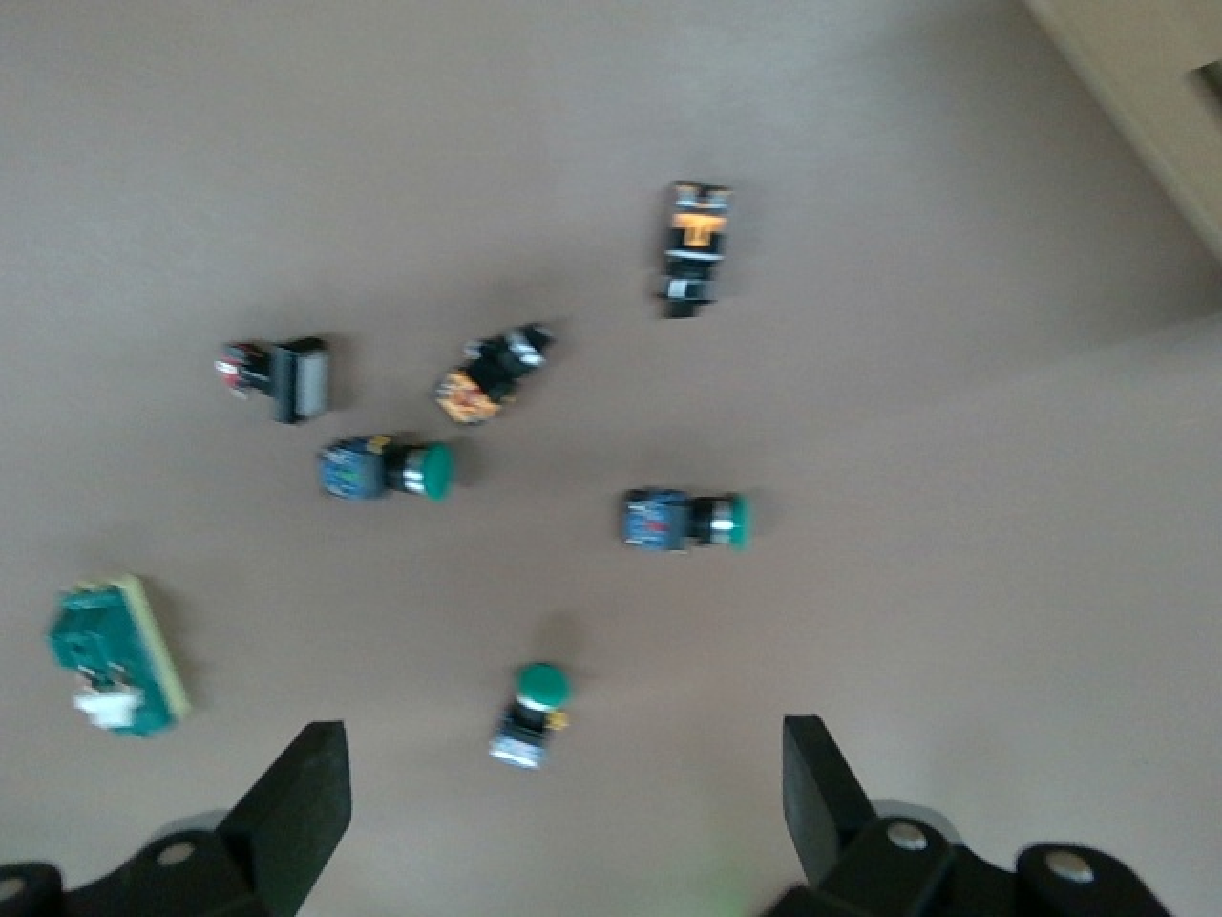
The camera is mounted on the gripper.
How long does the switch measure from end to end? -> approximately 4.7 inches
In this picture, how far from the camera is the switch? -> approximately 20.3 inches
